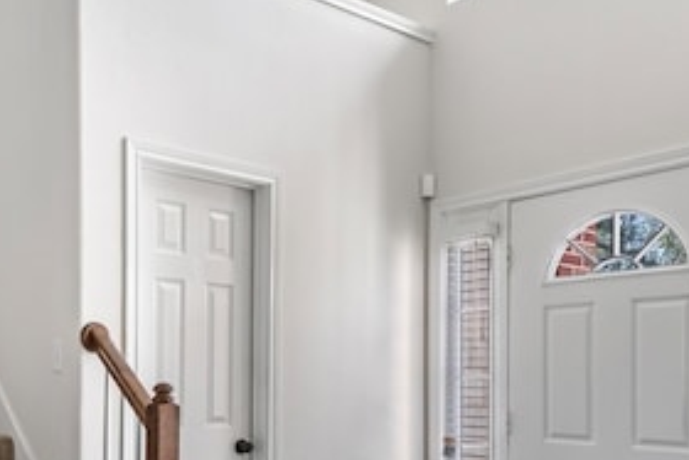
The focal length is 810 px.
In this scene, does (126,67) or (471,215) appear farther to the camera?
(471,215)

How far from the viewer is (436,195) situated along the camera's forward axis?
4.32 meters

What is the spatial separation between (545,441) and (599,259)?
840 millimetres

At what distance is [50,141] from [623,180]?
2369mm

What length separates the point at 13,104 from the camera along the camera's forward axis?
331 centimetres

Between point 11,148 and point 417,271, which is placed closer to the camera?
point 11,148

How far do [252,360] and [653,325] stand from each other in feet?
5.41

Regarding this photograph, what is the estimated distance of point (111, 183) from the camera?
301 centimetres

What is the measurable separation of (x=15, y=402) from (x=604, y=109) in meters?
2.79

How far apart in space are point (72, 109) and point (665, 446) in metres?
2.68

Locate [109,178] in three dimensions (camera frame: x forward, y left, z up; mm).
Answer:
(3004, 886, 195)

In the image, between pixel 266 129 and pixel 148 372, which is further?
pixel 266 129

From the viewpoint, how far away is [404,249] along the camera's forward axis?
4205 mm

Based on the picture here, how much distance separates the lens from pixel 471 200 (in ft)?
13.7

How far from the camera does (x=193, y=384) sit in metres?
3.29

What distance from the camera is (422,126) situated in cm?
438

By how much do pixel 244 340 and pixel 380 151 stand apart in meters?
1.21

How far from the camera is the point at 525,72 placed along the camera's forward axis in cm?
410

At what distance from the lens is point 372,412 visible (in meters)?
3.91

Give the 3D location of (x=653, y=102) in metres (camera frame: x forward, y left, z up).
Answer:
(3.68, -1.23, 0.50)

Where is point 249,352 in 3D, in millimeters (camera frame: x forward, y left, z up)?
(3555, 424, -547)
